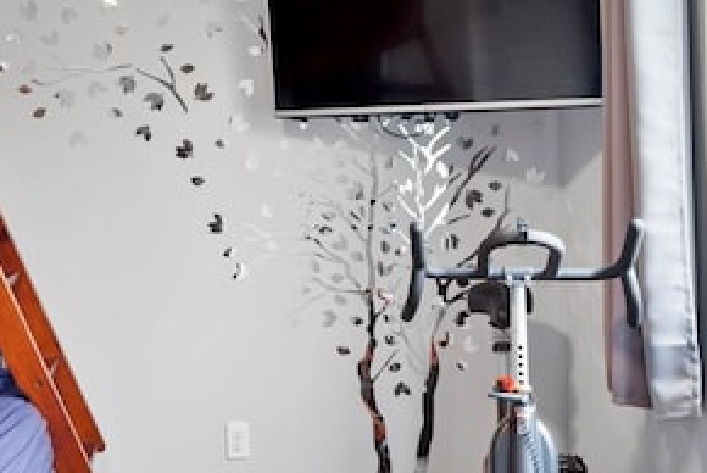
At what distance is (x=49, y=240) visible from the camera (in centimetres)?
279

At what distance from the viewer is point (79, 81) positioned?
9.08 feet

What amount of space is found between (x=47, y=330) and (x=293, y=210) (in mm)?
918

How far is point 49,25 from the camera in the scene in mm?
2736

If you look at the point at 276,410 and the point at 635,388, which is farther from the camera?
the point at 276,410

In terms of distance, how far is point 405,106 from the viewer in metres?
2.70

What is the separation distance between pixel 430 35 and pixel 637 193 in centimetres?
81

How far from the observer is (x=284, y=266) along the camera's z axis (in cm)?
293

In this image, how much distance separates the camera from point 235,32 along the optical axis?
2847 mm

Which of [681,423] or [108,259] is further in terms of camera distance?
[108,259]

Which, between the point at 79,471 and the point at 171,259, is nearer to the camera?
the point at 79,471

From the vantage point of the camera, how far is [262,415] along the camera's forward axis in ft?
9.72

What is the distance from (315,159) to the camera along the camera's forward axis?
2.93m

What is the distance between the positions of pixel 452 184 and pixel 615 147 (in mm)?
781

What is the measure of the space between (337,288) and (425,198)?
0.44m

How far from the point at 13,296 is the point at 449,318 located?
58.4 inches

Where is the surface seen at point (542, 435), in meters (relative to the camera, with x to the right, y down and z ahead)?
(0.42, 0.45, 2.07)

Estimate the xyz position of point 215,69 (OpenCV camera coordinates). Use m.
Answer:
(-0.48, -0.58, 2.85)

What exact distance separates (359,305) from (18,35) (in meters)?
1.51

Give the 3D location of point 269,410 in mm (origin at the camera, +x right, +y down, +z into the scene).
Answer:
(-302, 599, 2965)

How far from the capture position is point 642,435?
260 centimetres
